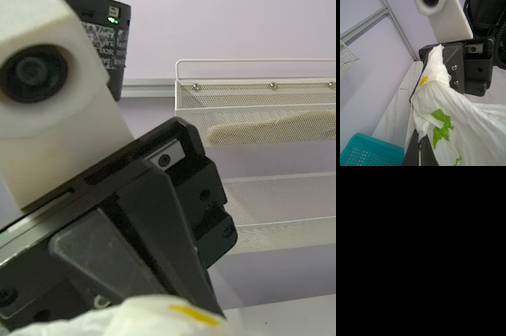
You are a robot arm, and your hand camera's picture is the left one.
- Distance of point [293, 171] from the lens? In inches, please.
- Around 27.6 in.
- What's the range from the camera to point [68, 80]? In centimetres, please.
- Around 12.3 cm.
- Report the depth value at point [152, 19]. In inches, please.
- Around 27.1 in.
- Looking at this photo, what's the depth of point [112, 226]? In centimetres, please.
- Around 14.5 cm.
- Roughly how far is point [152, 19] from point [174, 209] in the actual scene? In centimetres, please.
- Around 60.2 cm.
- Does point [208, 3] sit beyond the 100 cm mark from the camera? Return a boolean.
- False
